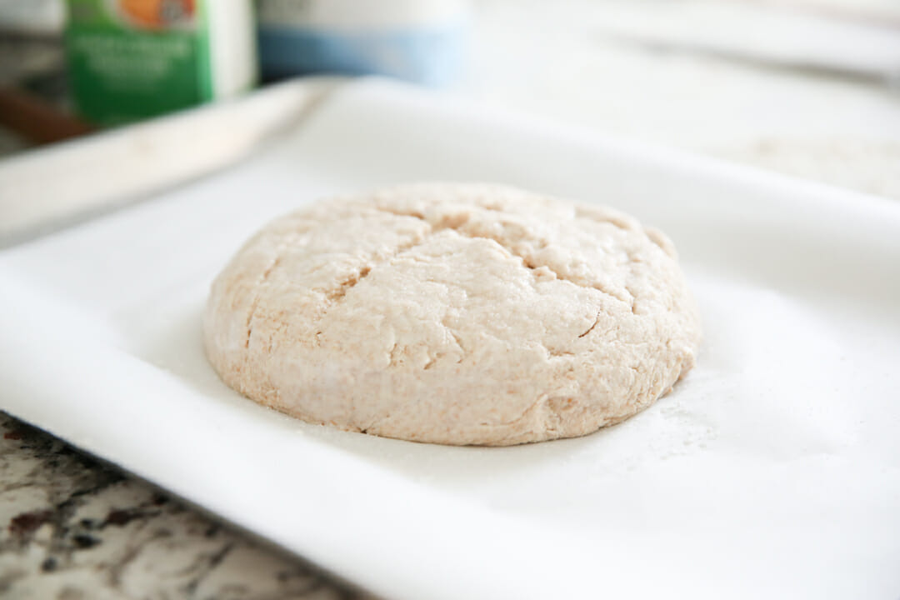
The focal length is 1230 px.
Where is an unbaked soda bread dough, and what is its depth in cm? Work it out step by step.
Position in the image: (452, 317)
Endpoints: (208, 313), (697, 320)
Span in pixels = sqrt((697 - 208)^2 + (320 - 313)^2) = 489 px
Physical span: about 19.0 cm
Depth = focal length * physical span / span in pixels = 1230 * 19.0 / 489 = 47.8 cm
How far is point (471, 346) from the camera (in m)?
0.461
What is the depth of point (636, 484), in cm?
44.7
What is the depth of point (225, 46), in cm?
69.7
